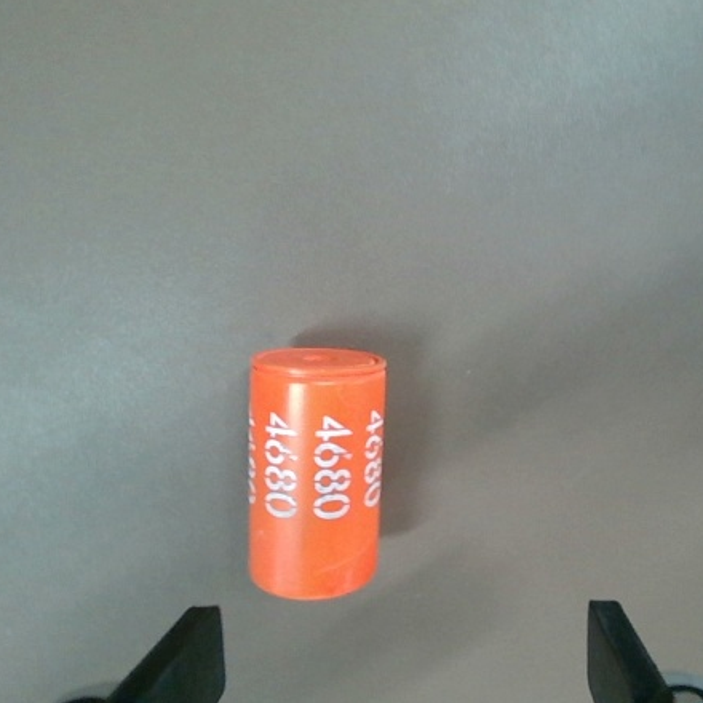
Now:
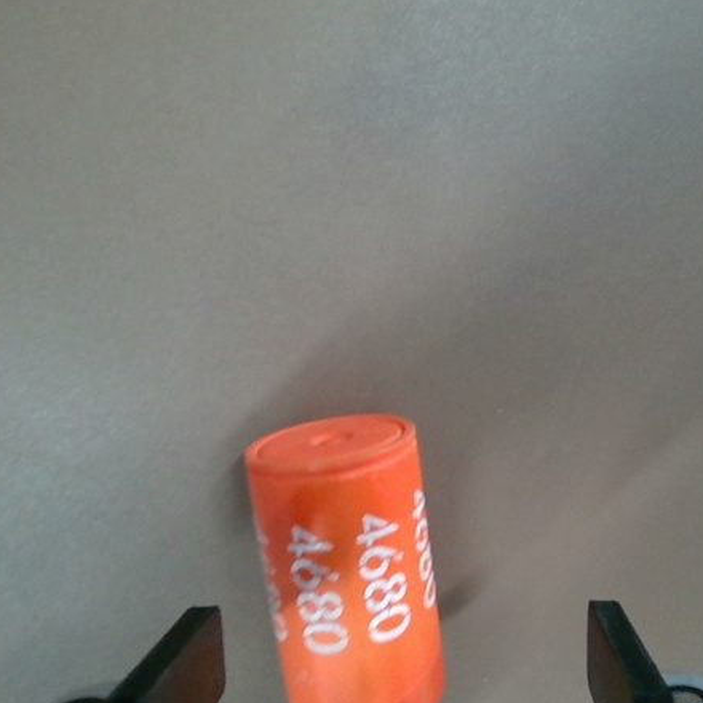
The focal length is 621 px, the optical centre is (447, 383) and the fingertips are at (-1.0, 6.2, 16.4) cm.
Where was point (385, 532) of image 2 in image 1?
[339, 433]
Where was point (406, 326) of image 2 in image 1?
[403, 286]
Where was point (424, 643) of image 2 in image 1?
[359, 531]
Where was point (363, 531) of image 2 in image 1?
[322, 428]
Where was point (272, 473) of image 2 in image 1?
[264, 370]
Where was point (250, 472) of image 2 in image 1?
[252, 369]
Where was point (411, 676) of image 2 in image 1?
[342, 554]
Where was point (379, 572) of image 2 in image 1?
[329, 463]
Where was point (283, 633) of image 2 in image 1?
[253, 497]
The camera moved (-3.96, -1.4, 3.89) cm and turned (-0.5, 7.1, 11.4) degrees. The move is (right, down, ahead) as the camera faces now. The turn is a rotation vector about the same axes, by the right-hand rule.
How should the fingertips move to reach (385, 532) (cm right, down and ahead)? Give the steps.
In image 1: (339, 433)
Lens distortion: small
With the camera's turn undone = (339, 433) rotated by (0.5, -7.1, -11.4) degrees = (270, 458)
Shift in x = 270 - 385 = -115 px
Pixels from centre = 270 - 447 = -177 px
Depth = (focal length × move right - pixels from centre × move ahead) / shift = (621 × (-3.96) - (-177) × 3.89) / (-115) = (-2459.16 - (-688.53)) / (-115) = -1770.63 / (-115) = 15.4 cm
Right of the camera = (x - centre x) × depth / focal length = (385 - 447) × 15.4 / 621 = -1.5 cm
Down from the camera = (y - centre y) × depth / focal length = (532 - 383) × 15.4 / 621 = 3.7 cm
From the fingertips = (right, down, depth) - fingertips = (-1.5, 3.7, 15.4) - (-1.0, 6.2, 16.4) = (-0.5, -2.5, -1.0) cm
Between the fingers? no
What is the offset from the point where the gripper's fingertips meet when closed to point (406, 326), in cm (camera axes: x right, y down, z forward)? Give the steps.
In image 1: (403, 286)
Lens distortion: small
With the camera's turn undone = (403, 286) rotated by (0.5, -7.1, -11.4) degrees = (306, 297)
Shift in x = 306 - 406 = -100 px
Pixels from centre = 306 - 447 = -141 px
Depth = (focal length × move right - pixels from centre × move ahead) / shift = (621 × (-3.96) - (-141) × 3.89) / (-100) = (-2459.16 - (-548.49)) / (-100) = -1910.67 / (-100) = 19.1 cm
Right of the camera = (x - centre x) × depth / focal length = (406 - 447) × 19.1 / 621 = -1.3 cm
Down from the camera = (y - centre y) × depth / focal length = (326 - 383) × 19.1 / 621 = -1.8 cm
From the fingertips = (right, down, depth) - fingertips = (-1.3, -1.8, 19.1) - (-1.0, 6.2, 16.4) = (-0.3, -8.0, 2.7) cm
Between the fingers? no
